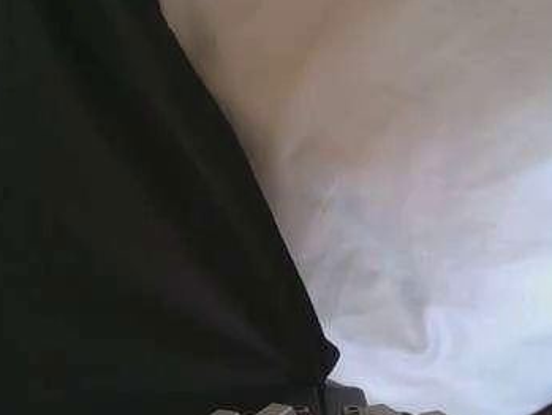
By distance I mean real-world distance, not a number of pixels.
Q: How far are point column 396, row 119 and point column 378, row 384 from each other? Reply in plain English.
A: I'd say 13.2 cm.
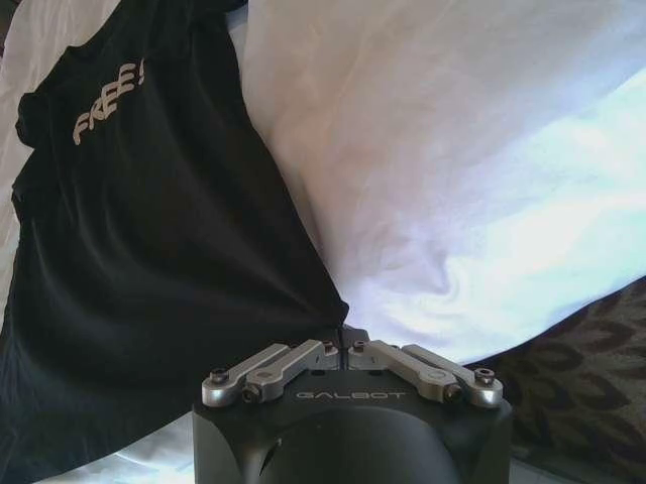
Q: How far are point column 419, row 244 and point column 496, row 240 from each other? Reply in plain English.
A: I'd say 4.6 cm.
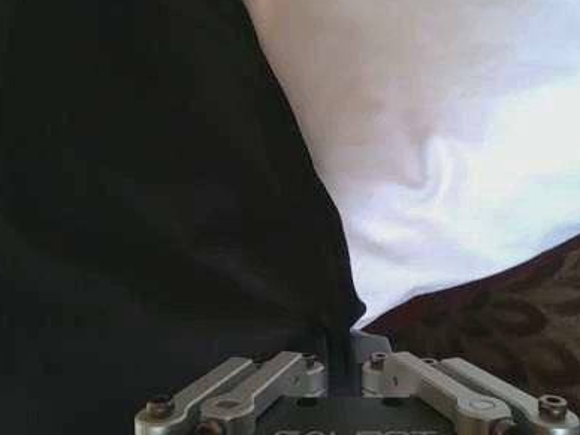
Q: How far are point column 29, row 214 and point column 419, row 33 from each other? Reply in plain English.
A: I'd say 21.0 cm.
